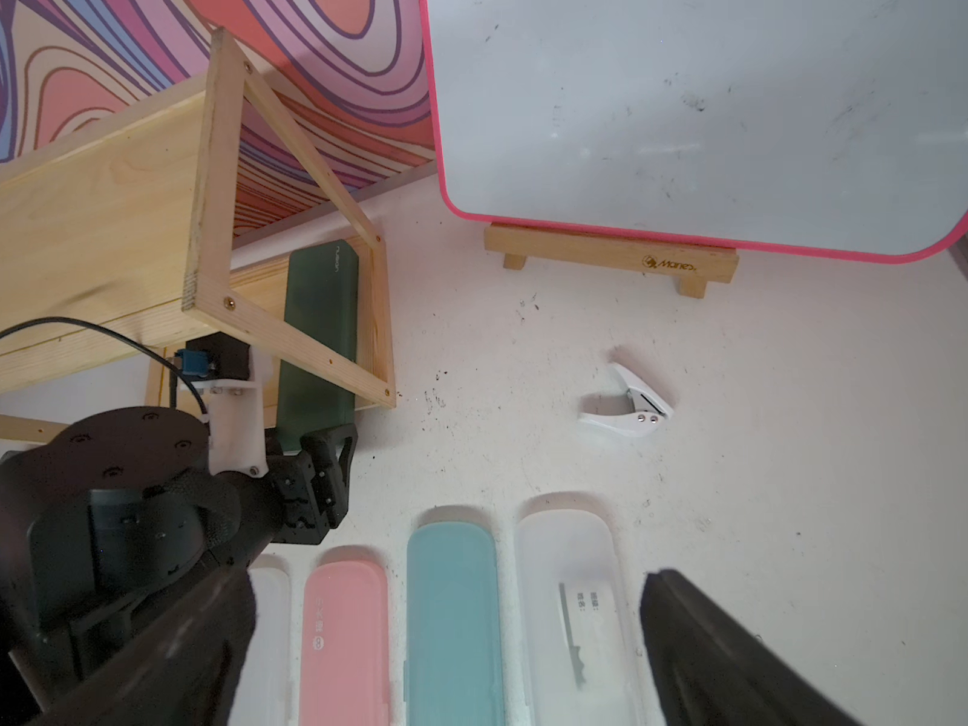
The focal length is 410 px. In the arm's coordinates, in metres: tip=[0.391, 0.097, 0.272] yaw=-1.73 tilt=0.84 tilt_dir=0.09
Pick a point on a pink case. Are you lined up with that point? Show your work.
Pink case: at (346, 591)
Going straight down, the gripper lands at: (542, 540)
Offset right in the image: about -0.171 m
Offset up in the image: about -0.042 m
Image right, in the arm's axes = (cos(yaw), sin(yaw)) = (cos(-1.73), sin(-1.73)) = (-0.159, -0.987)
Image up, in the arm's axes = (-sin(yaw), cos(yaw)) = (0.987, -0.159)
Move = offset right * image right + offset up * image up = -0.171 * (-0.159, -0.987) + (-0.042) * (0.987, -0.159) = (-0.014, 0.175) m
Target = tip + move = (0.391, 0.097) + (-0.014, 0.175) = (0.377, 0.272) m
Distance to move = sqrt((-0.014)^2 + 0.175^2) = 0.176 m
Lined up (within 0.02 m)? 0.176 >= 0.02, so no
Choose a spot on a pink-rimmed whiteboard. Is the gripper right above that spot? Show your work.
Pink-rimmed whiteboard: at (806, 127)
Going straight down, the gripper lands at: (542, 540)
Offset right in the image: about 0.181 m
Offset up in the image: about 0.223 m
Image right, in the arm's axes = (cos(yaw), sin(yaw)) = (cos(-1.73), sin(-1.73)) = (-0.159, -0.987)
Image up, in the arm's axes = (-sin(yaw), cos(yaw)) = (0.987, -0.159)
Move = offset right * image right + offset up * image up = 0.181 * (-0.159, -0.987) + 0.223 * (0.987, -0.159) = (0.191, -0.214) m
Target = tip + move = (0.391, 0.097) + (0.191, -0.214) = (0.582, -0.117) m
Distance to move = sqrt(0.191^2 + (-0.214)^2) = 0.287 m
Lined up (within 0.02 m)? 0.287 >= 0.02, so no
